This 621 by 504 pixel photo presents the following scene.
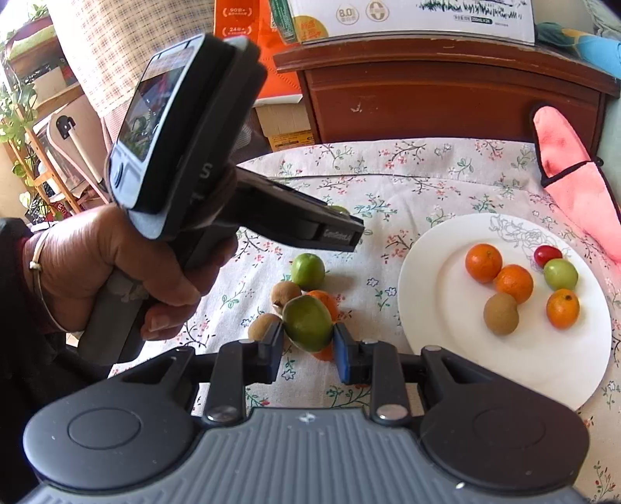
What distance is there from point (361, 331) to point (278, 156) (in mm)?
309

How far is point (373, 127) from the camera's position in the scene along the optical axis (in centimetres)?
37.1

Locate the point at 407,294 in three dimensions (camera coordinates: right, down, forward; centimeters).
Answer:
(7.8, 2.6, 21.3)

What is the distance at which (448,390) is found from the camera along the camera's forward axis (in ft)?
0.200

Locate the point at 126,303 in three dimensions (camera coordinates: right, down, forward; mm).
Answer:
(-97, 23, 133)

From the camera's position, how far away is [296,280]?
24.9cm

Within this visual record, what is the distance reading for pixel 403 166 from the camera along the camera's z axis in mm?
352

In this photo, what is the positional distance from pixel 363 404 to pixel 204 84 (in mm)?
202

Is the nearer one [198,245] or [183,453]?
[183,453]

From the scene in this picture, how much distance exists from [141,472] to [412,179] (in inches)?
15.25

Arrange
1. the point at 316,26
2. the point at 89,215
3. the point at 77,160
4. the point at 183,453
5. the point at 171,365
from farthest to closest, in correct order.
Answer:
1. the point at 77,160
2. the point at 316,26
3. the point at 89,215
4. the point at 171,365
5. the point at 183,453

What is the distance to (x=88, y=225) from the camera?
10.7 cm

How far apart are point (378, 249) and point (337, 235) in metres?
0.141

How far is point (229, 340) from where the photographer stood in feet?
0.795

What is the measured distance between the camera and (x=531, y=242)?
0.735ft

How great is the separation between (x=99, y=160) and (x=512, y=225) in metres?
0.838

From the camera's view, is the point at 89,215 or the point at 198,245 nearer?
the point at 89,215

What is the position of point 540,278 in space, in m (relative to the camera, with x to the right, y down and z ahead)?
(0.214, 0.016, 0.201)

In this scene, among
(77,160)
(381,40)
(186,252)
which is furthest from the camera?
(77,160)

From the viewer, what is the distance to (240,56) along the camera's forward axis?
3.46 inches

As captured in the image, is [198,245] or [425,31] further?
[425,31]

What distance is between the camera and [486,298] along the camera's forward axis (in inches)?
8.04

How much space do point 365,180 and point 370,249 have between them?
5.25 inches
